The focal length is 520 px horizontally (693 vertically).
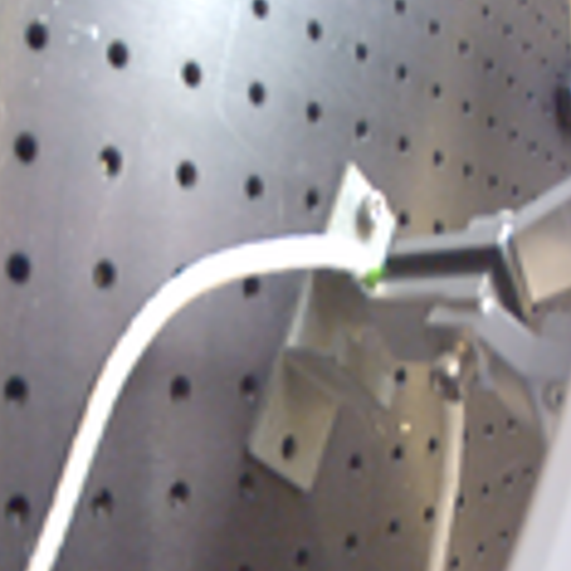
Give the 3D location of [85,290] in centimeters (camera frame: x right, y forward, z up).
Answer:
(-5.6, 13.7, -0.1)

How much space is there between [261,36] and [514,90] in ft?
0.601

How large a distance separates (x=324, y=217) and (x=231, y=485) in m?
0.080

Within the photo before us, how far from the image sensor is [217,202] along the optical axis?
0.163 meters

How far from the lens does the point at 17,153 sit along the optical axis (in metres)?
0.148

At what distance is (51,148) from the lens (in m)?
0.131

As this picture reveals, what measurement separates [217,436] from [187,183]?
6.5cm

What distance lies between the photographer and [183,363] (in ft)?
0.510

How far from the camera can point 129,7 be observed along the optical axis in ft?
0.474

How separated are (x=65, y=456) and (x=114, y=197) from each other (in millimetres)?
58

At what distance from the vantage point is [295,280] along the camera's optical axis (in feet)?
0.595

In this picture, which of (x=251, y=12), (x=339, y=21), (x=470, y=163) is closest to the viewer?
(x=251, y=12)

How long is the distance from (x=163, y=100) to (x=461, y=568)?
22.3cm

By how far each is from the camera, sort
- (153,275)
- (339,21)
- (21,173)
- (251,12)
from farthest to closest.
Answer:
(339,21), (251,12), (153,275), (21,173)

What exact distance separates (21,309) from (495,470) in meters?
0.243

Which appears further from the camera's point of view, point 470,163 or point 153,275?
point 470,163

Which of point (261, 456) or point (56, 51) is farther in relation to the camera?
point (261, 456)

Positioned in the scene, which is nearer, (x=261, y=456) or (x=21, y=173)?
(x=21, y=173)

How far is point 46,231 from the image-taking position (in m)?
0.131

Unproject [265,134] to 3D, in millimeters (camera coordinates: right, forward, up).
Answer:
(-7, 174, 39)

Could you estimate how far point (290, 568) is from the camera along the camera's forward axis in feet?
0.587

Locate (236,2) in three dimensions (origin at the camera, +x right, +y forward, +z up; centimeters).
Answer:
(-1.7, 16.7, 7.4)

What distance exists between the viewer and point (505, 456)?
0.882 feet
